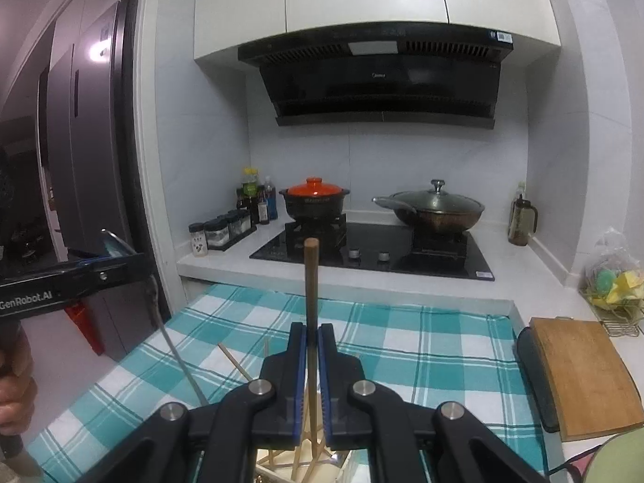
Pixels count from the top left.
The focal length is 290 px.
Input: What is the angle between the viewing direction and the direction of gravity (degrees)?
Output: 69
